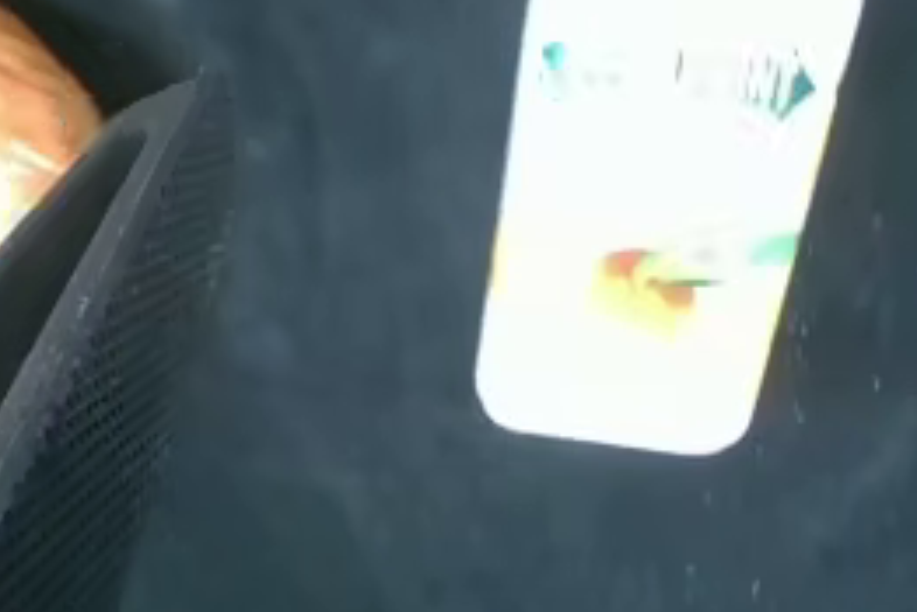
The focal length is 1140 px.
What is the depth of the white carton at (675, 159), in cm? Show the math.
True span ≈ 3.9 cm
Edge pixels: (512, 132), (816, 183)
Span in pixels = √((816 - 512)² + (183 - 132)²) = 308 px
Distance = focal length · true span / span in pixels = 1140 · 3.9 / 308 = 14.4 cm
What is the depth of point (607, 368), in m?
0.157
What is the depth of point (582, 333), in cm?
15.5
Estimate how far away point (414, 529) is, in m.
0.217
